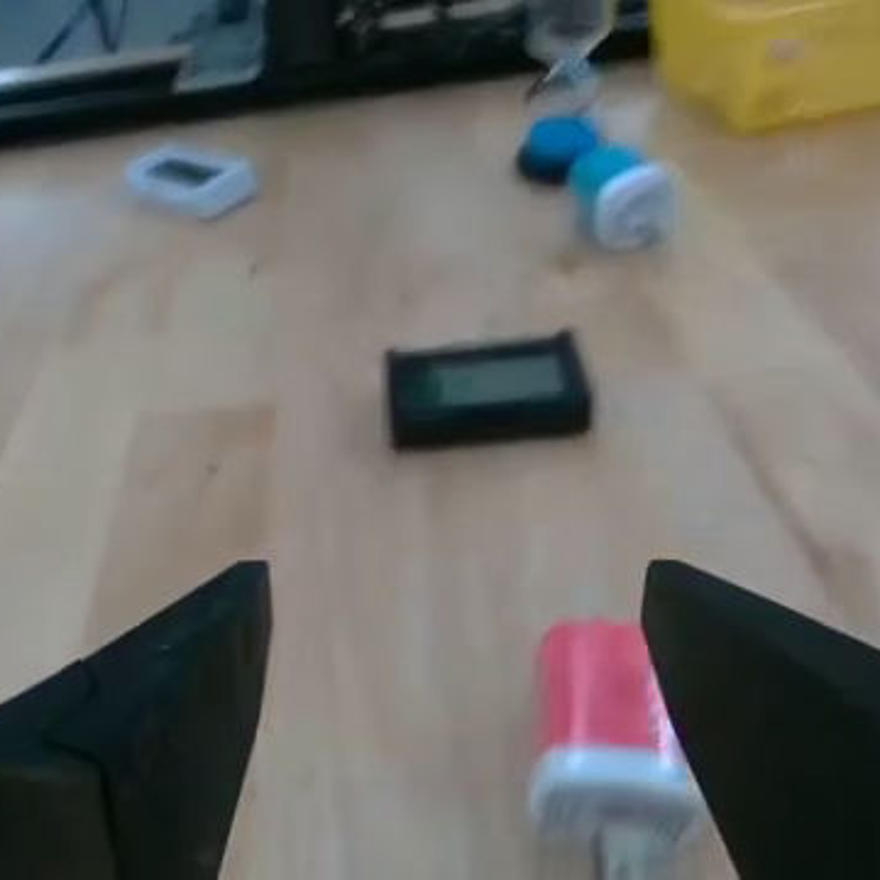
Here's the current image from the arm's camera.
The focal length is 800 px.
Operator: Lateral shift needed to align the end effector with the blue roll at column 619, row 199? Tell me briefly.
Robot: Approximately 8.0 centimetres right.
Operator: How far in the gripper's pointing direction does the blue roll at column 619, row 199 lie beyond the fingertips? Tell me briefly.
Robot: Something like 21.8 centimetres.
Operator: Please tell me how far I should go up or down in the tool frame to center on the blue roll at column 619, row 199. Tell me briefly.
Robot: Approximately 4.2 centimetres up.
